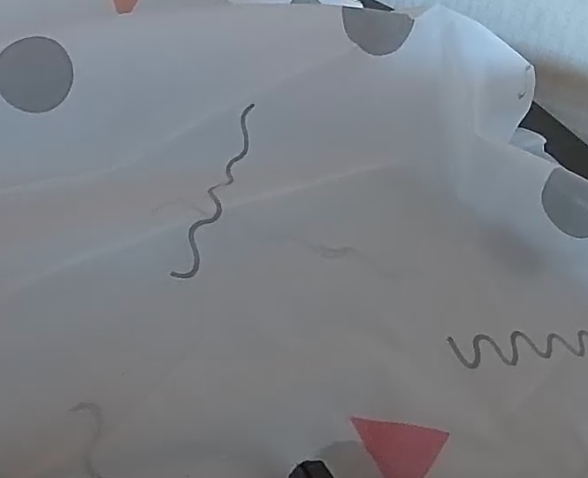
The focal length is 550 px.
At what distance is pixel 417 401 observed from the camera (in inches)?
5.81

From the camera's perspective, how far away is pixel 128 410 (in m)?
0.123

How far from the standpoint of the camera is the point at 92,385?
0.411ft

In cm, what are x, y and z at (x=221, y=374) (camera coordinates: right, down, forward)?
(-1.8, 3.5, 13.8)

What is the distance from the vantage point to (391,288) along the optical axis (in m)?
0.179

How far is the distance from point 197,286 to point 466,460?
0.093 m

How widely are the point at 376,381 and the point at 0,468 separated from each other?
0.102 metres

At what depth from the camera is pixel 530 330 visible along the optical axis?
0.183 metres

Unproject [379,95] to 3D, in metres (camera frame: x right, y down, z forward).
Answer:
(0.037, -0.058, 0.217)

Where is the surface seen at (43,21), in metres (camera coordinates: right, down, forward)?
(-0.125, -0.122, 0.255)

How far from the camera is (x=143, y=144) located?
199mm

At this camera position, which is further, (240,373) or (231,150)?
(231,150)

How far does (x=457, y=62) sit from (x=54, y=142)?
0.548 feet

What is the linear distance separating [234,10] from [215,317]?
0.121 metres

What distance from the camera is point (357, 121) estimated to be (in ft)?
0.718

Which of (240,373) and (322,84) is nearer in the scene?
(240,373)

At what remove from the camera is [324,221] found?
194 millimetres

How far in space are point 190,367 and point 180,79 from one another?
4.46 inches

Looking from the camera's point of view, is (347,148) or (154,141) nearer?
(154,141)

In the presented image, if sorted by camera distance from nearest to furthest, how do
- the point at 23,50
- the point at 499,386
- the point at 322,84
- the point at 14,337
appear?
the point at 14,337 < the point at 499,386 < the point at 23,50 < the point at 322,84

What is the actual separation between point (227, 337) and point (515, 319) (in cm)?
10.6

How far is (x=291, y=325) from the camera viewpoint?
0.156 metres

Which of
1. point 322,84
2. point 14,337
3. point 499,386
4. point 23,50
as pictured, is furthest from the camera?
point 322,84
